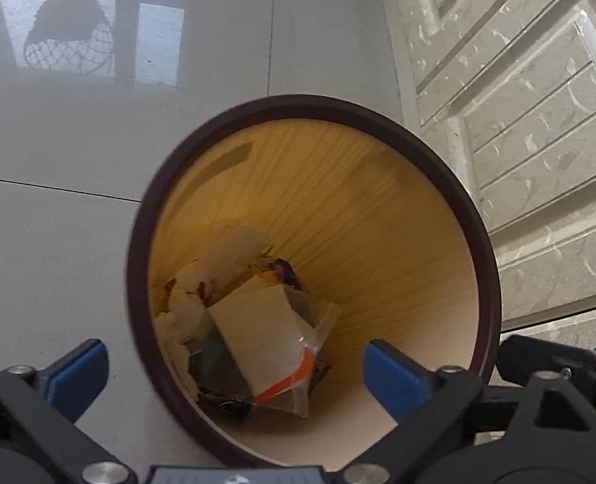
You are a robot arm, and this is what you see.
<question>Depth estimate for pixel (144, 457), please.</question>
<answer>Approximately 16 in</answer>
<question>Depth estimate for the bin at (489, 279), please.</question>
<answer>Approximately 12 in</answer>
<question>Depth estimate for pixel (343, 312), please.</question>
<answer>Approximately 18 in</answer>
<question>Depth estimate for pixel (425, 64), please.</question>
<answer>Approximately 23 in</answer>
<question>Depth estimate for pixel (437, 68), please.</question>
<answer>Approximately 22 in</answer>
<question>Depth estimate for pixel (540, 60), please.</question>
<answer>Approximately 15 in</answer>
